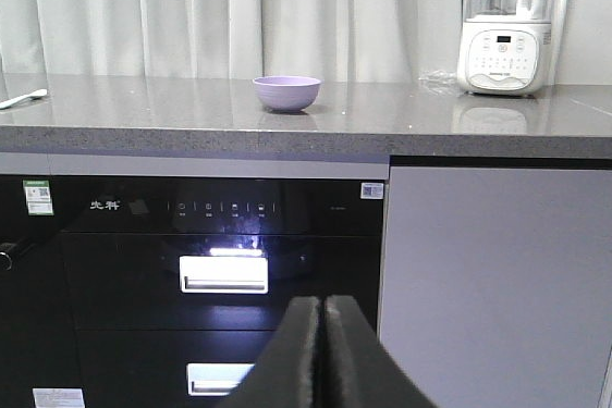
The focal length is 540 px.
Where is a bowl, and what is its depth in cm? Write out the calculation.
Pixel: (279, 93)
Opposite edges: (257, 94), (317, 94)
Size in pixels = 317 - 257 = 60 px
True size ~ 11.3 cm
Depth = focal length * true size / size in pixels = 540 * 11.3 / 60 = 101.7 cm
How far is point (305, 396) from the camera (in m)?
0.08
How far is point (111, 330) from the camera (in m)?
1.05
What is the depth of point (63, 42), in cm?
147.1
